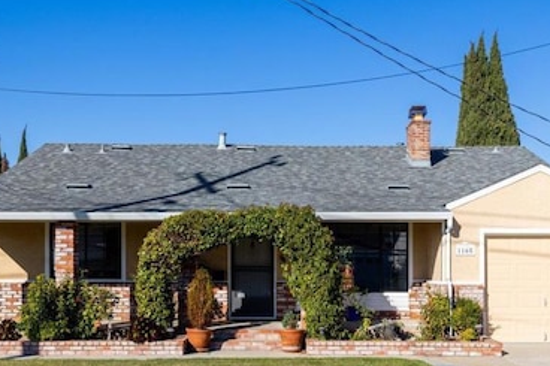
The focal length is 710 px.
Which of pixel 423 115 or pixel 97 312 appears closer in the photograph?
pixel 97 312

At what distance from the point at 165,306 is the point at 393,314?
5.23m

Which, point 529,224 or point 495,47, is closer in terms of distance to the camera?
point 529,224

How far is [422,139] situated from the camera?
18.0 metres

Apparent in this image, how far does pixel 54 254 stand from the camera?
15.0 meters

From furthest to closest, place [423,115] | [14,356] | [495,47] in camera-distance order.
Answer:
[495,47], [423,115], [14,356]

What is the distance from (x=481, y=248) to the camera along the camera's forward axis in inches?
557

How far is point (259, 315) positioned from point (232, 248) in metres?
1.63

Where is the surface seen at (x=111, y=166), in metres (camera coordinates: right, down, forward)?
(-4.05, -0.41, 17.63)

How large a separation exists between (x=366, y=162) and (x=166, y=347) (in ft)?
26.4

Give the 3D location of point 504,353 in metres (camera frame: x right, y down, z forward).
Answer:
(4.08, 3.03, 12.88)

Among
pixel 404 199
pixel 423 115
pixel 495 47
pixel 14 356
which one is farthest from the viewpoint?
pixel 495 47

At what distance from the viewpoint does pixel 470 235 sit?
14.2 meters

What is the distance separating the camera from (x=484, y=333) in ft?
46.3

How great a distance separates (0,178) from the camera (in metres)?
16.5

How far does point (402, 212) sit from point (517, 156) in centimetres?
601

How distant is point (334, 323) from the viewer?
501 inches

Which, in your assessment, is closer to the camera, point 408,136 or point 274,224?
point 274,224

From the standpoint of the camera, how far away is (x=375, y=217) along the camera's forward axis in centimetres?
1428

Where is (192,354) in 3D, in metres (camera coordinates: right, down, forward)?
(-1.44, 2.99, 12.52)

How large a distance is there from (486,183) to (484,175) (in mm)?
711

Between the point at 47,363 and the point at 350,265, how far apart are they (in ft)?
19.2

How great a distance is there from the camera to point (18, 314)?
1408 cm
